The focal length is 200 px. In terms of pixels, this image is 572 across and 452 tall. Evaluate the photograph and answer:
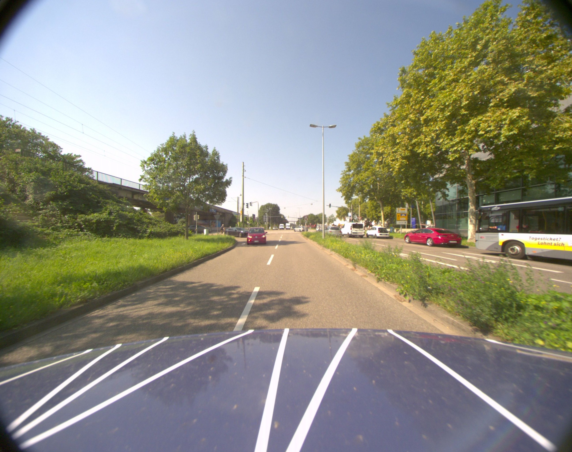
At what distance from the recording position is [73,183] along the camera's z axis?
13.2m

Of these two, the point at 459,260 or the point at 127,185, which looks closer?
the point at 459,260

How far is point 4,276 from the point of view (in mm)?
5446

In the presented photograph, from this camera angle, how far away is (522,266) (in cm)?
818

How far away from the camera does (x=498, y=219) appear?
10.2 metres

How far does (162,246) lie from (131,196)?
22.6 m

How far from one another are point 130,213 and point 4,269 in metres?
11.8

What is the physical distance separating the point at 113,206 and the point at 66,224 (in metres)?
3.87

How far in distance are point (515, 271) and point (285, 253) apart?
953cm

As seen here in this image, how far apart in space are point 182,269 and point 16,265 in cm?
476

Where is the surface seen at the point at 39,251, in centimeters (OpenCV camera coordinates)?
(-974, 90, 791)

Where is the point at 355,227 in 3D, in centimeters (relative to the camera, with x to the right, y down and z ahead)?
(913, -10, 2678)

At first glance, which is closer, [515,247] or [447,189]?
[515,247]

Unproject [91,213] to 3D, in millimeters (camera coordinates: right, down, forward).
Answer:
(-12536, -930, 12860)

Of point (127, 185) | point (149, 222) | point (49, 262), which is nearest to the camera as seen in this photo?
point (49, 262)

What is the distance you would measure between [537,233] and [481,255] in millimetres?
2472

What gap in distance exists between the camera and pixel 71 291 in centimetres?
429

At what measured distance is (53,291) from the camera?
451 cm

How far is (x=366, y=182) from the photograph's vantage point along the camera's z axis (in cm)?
2880

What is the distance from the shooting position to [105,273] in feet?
19.8

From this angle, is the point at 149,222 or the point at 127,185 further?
the point at 127,185

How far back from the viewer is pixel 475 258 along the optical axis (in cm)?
1013

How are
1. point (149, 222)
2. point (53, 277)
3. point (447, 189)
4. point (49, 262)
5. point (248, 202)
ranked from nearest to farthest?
point (53, 277) → point (49, 262) → point (149, 222) → point (447, 189) → point (248, 202)
